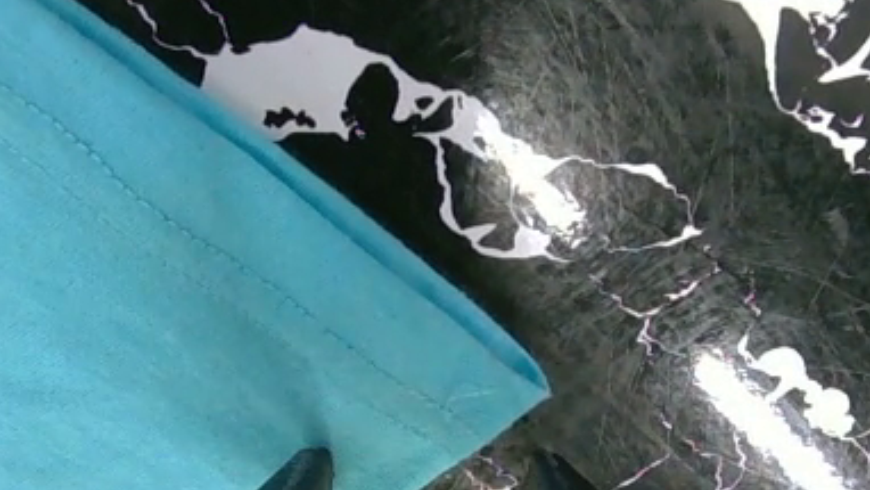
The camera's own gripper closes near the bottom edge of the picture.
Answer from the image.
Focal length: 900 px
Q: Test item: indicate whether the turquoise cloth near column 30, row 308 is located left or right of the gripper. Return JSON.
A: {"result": "left"}
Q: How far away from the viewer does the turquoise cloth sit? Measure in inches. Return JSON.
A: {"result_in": 5.0}
